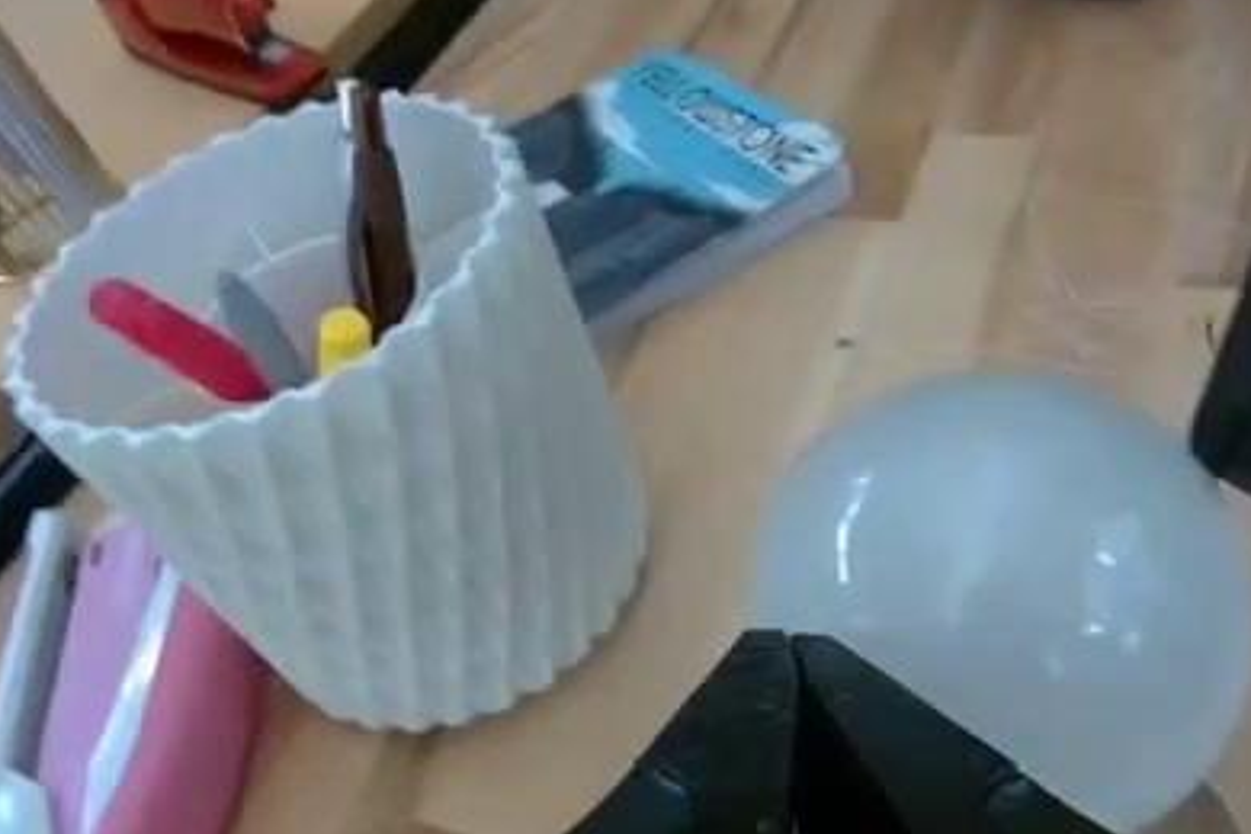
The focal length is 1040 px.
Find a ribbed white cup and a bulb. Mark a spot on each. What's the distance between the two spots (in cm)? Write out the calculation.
Ribbed white cup: at (392, 518), depth ≈ 21.0 cm
Bulb: at (999, 540), depth ≈ 11.9 cm
Gap in the image plane ≈ 9.3 cm
Depth gap = 21.0 - 11.9 = 9.1 cm
Distance = √(gap in the image plane² + depth gap²) = √(9.3² + 9.1²) = 13.0 cm
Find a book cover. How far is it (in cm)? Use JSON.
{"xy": [665, 155], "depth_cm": 40.6}
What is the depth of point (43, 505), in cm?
37.6
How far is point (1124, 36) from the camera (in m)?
0.40
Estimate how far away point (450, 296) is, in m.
0.20
